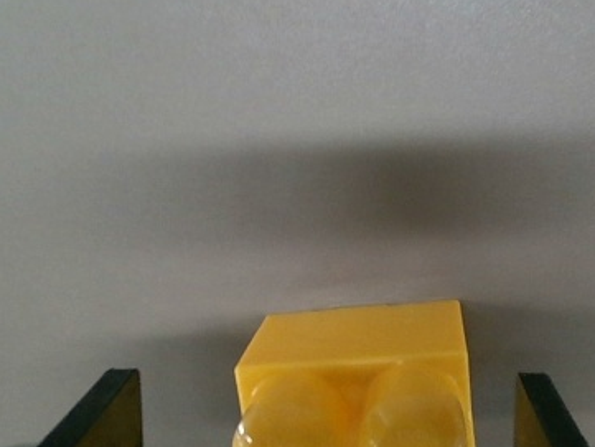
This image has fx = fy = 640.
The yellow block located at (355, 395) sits seven inches from the camera.
